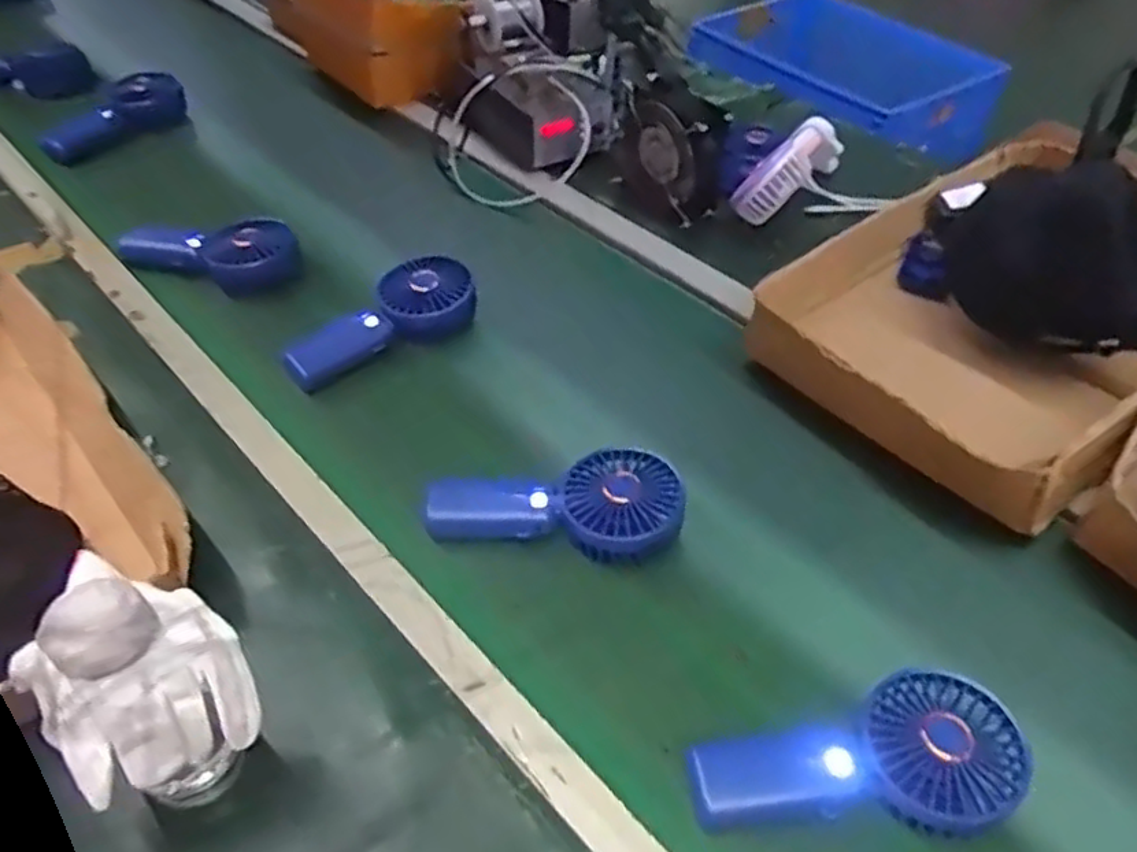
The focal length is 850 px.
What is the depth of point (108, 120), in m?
0.974
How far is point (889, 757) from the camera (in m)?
0.462
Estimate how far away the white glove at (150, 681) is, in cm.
42.7
